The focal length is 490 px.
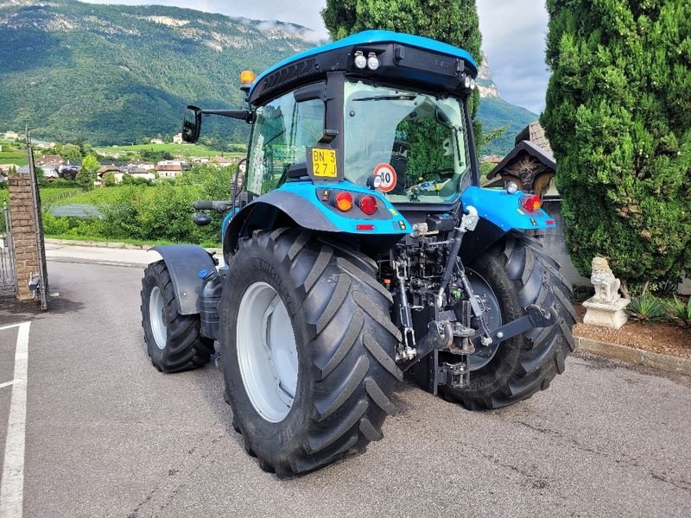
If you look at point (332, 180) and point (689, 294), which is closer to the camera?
point (332, 180)

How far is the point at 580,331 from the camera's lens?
5785mm

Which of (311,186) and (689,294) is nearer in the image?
(311,186)

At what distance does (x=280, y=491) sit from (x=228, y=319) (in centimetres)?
114

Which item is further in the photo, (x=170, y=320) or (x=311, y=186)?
(x=170, y=320)

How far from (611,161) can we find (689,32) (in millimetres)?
1512

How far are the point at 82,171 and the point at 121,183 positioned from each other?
25.0 feet

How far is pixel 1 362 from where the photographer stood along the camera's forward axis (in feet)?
17.5

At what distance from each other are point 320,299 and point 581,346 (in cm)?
408

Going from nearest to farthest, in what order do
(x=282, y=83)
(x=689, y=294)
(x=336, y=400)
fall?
(x=336, y=400), (x=282, y=83), (x=689, y=294)

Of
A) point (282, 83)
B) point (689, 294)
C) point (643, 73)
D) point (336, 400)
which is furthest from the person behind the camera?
point (689, 294)

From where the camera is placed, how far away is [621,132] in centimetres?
573

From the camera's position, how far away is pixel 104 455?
10.3 feet

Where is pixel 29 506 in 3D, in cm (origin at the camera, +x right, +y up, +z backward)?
(-165, -130, -259)

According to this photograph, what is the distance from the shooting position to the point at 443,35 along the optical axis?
8.60 meters

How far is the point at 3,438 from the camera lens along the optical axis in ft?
11.2

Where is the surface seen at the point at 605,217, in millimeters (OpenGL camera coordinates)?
(3331, 538, -6340)

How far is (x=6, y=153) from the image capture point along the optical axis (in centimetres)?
7169

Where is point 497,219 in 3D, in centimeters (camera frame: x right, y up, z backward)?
(102, 26, -329)

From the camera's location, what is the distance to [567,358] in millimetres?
5078

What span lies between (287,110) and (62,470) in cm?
271

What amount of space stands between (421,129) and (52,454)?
3.25 metres

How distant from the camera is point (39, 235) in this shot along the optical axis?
27.8ft
